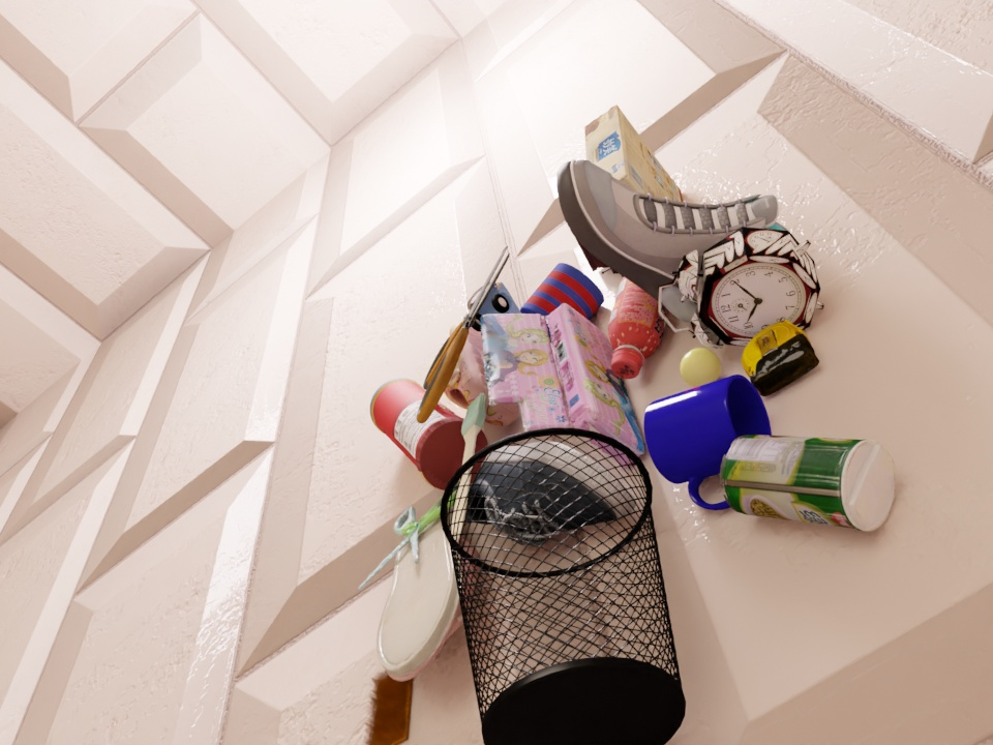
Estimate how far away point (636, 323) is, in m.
1.015
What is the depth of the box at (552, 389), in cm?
99.8
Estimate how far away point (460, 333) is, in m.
1.072
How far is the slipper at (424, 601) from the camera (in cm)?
96.1
